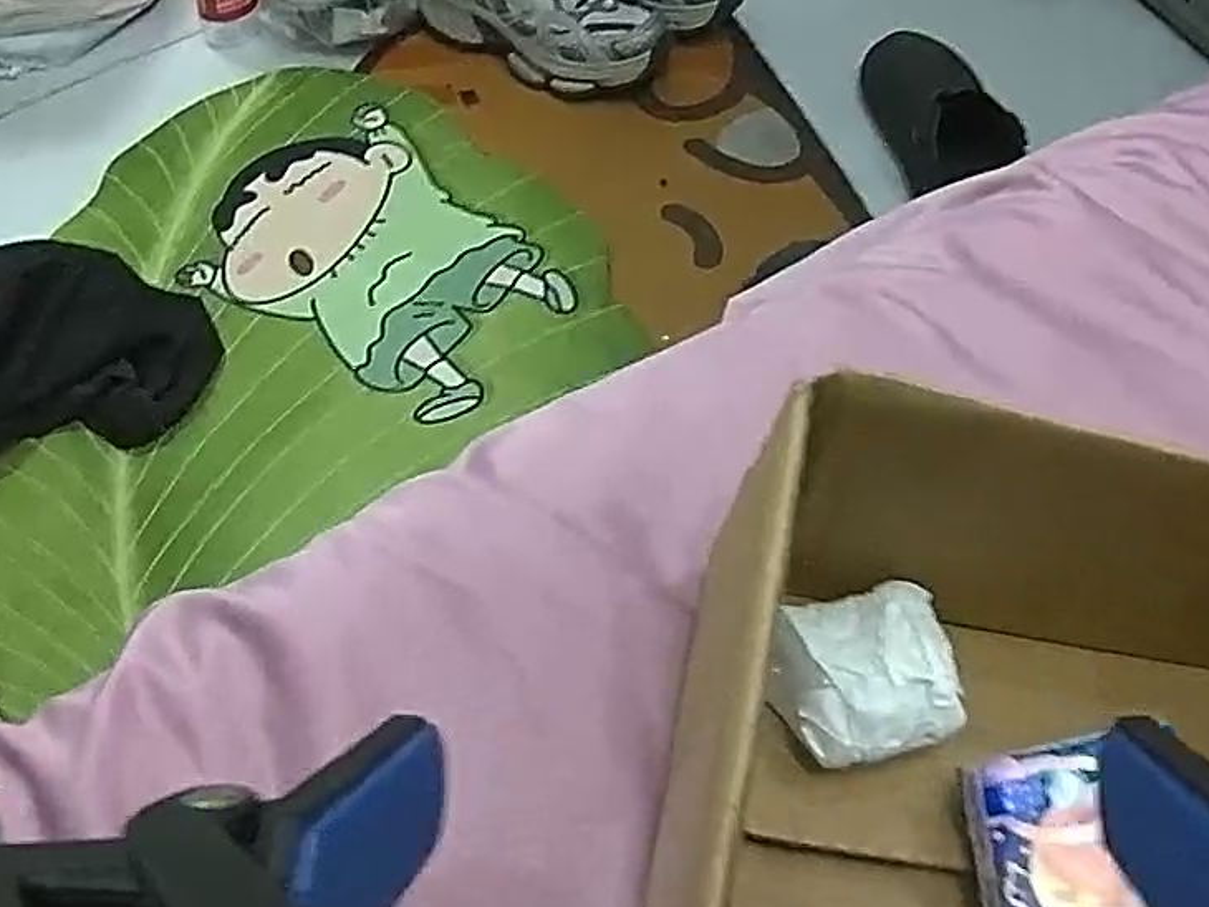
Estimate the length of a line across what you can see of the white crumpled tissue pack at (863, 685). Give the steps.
Physical size ≈ 4.3 cm
Edge pixels: (847, 596), (878, 764)
Size in pixels = √((878 − 847)² + (764 − 596)²) = 171 px
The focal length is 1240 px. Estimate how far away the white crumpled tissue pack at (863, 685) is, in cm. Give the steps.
Depth = focal length × physical size ÷ size in pixels = 1240 × 4.3 ÷ 171 = 31.2 cm
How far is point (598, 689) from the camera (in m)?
0.310
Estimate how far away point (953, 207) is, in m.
0.452
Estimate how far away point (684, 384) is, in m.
0.375
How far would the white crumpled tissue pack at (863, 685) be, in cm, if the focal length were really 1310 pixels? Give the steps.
Depth = focal length × physical size ÷ size in pixels = 1310 × 4.3 ÷ 171 = 32.9 cm
